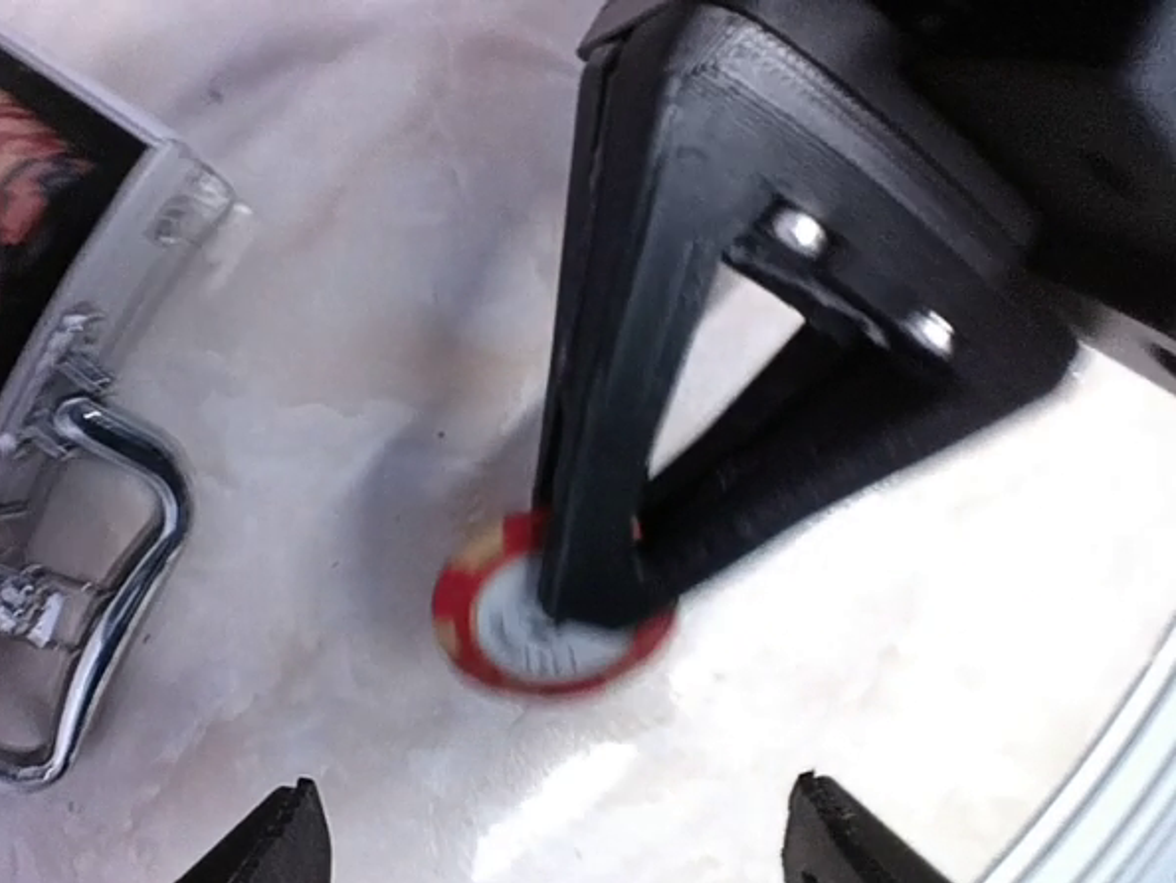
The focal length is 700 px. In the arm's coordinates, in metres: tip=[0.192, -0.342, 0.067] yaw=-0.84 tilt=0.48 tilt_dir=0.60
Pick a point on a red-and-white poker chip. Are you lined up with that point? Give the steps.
Red-and-white poker chip: pixel (495, 632)
Where the gripper would land: (534, 713)
Gap right in the picture ≈ -0.007 m
Gap up in the picture ≈ 0.028 m
Picture right, in the arm's axes = (cos(yaw), sin(yaw)) = (cos(-0.84), sin(-0.84)) = (0.667, -0.745)
Picture up, in the arm's axes = (-sin(yaw), cos(yaw)) = (0.745, 0.667)
Move = gap right · picture right + gap up · picture up = -0.007 · (0.667, -0.745) + 0.028 · (0.745, 0.667) = (0.016, 0.024) m
Target = tip + move = (0.192, -0.342) + (0.016, 0.024) = (0.208, -0.318) m
Distance to move = √(0.016² + 0.024²) = 0.029 m
Lined up (within 0.02 m)? 0.029 ≥ 0.02, so no
